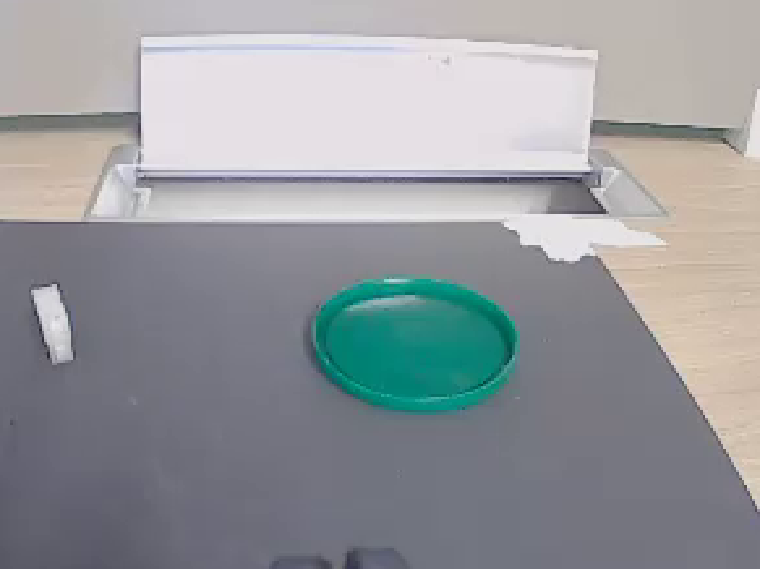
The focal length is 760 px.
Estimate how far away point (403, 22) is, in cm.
48.1
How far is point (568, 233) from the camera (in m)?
0.405
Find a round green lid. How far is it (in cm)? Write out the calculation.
Pixel: (413, 345)
Endpoints: (314, 345), (515, 345)
Size in the image = 515 − 314 = 201 px
Physical size ≈ 8.4 cm
Depth = focal length × physical size ÷ size in the image = 760 × 8.4 ÷ 201 = 31.8 cm
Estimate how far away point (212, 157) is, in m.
0.484
